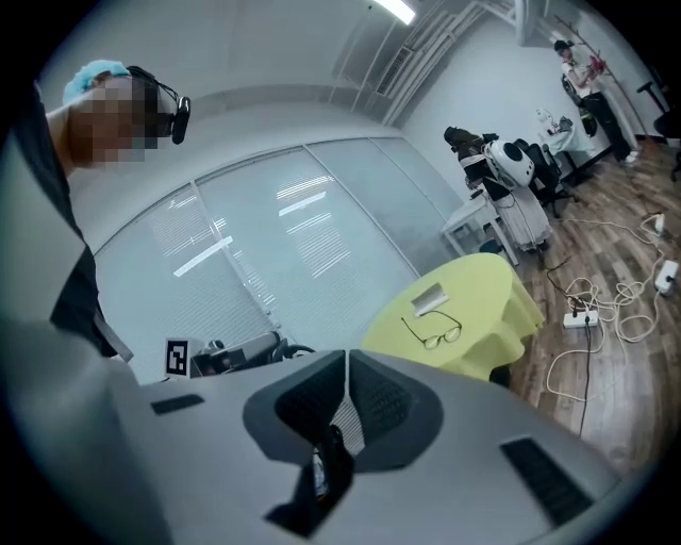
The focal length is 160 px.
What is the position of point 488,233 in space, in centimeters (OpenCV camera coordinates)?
(256.1, -65.1, 223.3)

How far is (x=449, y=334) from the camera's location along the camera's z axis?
422mm

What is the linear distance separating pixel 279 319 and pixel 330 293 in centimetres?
35.7

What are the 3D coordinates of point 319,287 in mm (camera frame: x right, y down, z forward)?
(-158, 113, 1016)

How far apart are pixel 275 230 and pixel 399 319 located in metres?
0.950

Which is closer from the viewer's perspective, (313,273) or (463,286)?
(463,286)

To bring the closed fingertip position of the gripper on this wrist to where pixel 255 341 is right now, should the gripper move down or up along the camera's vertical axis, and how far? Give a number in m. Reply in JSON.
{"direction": "down", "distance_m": 0.051}

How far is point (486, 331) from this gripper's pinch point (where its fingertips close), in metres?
0.446

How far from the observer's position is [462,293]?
1.820ft

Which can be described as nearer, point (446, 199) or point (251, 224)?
point (251, 224)

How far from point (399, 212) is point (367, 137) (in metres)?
1.365

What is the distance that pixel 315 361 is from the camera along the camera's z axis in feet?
0.297

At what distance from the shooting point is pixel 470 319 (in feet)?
1.326

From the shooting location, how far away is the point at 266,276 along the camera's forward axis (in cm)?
91.1

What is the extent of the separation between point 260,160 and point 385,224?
1290 millimetres

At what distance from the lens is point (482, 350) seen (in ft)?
1.031

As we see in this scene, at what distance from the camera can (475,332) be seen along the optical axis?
351 mm

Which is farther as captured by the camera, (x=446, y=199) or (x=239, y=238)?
(x=446, y=199)

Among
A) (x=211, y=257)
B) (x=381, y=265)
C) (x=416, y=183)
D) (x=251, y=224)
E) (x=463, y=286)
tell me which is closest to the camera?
(x=463, y=286)

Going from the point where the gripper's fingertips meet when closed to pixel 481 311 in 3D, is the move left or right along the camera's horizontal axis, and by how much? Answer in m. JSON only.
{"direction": "right", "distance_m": 0.428}

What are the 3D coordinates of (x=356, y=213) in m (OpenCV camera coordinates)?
(0.110, -0.496, 1.347)

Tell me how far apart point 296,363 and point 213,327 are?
0.957 metres

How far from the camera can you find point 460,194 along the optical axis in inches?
94.74

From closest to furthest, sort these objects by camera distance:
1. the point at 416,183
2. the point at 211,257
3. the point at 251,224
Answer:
the point at 211,257
the point at 251,224
the point at 416,183

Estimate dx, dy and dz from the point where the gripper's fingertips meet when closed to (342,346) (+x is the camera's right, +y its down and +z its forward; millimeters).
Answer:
(-7, 424, 840)

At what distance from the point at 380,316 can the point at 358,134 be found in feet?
7.627

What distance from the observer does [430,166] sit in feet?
7.933
